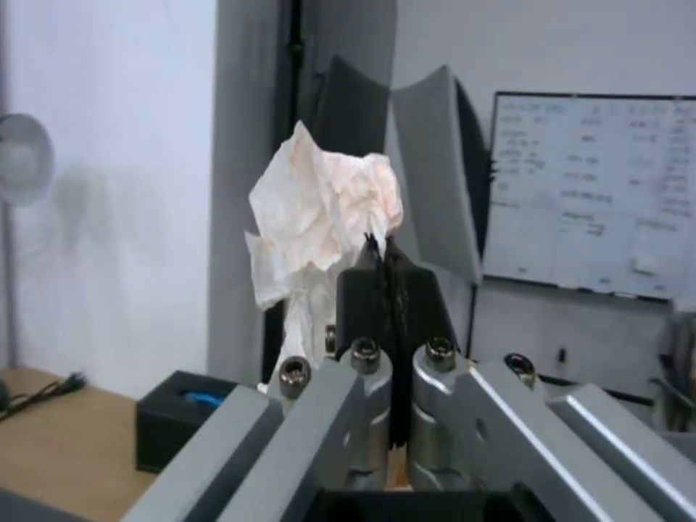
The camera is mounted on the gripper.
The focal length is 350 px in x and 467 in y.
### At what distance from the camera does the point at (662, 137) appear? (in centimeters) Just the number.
217.7

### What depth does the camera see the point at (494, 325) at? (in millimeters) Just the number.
2735

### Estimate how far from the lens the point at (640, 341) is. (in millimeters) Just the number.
2529

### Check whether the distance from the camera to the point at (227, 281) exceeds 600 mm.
yes

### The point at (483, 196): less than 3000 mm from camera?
yes

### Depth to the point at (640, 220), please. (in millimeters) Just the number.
2265

